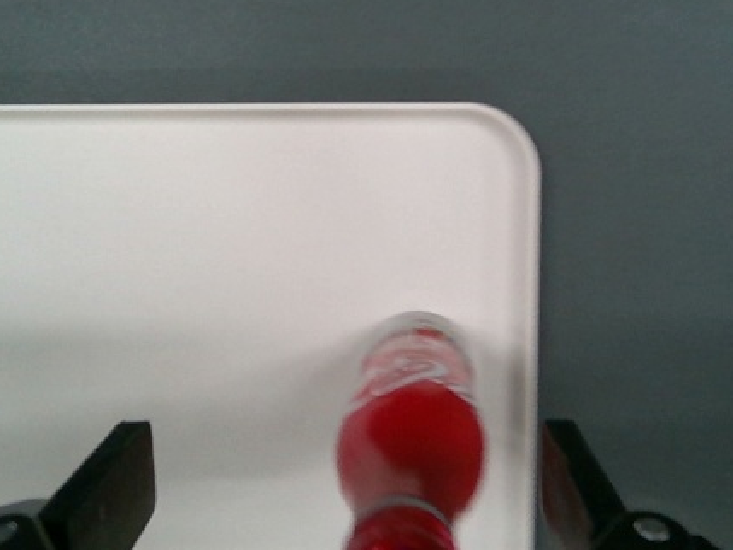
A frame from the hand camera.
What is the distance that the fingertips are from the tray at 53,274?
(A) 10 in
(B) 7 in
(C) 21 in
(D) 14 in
A
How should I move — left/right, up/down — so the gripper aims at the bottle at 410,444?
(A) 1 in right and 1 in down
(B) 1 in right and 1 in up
A
